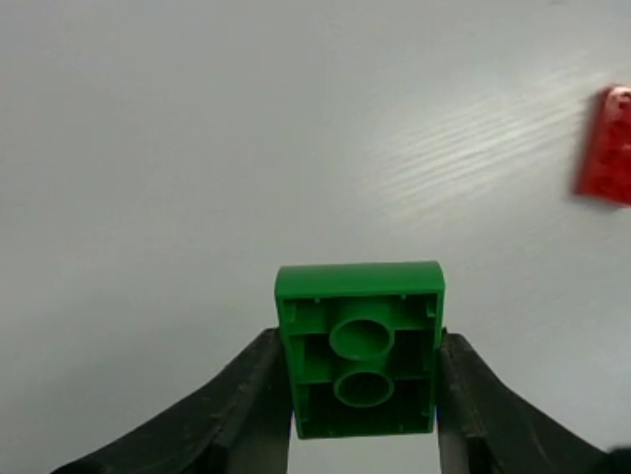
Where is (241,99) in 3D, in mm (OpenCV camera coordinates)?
(-39, -74, 368)

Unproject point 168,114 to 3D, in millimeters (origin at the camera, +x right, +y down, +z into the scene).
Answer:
(-77, -65, 368)

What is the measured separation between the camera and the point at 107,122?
14.46 inches

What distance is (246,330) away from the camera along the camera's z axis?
1.211 ft

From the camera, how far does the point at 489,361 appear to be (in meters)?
0.372

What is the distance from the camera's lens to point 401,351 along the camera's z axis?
14.0 centimetres

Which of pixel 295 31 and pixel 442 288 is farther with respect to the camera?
pixel 295 31

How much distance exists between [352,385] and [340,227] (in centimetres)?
22.8

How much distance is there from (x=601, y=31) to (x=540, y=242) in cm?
12.8

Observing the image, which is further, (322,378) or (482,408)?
(322,378)

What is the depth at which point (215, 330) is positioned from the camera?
368mm

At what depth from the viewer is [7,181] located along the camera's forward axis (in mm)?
366

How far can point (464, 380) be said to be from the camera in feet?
0.351

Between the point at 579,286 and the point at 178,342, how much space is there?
230mm

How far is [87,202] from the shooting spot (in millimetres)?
367

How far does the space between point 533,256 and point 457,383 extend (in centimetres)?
28.5

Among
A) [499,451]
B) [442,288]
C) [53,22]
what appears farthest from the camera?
[53,22]

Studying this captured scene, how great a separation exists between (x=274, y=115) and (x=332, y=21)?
2.40 inches

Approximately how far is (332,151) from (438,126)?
0.202 ft

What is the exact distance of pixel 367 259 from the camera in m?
0.370

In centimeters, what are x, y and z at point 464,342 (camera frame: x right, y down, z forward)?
(3.0, 2.1, 13.1)

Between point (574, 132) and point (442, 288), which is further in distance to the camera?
point (574, 132)

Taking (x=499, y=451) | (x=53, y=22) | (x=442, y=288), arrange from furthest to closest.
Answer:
(x=53, y=22), (x=442, y=288), (x=499, y=451)
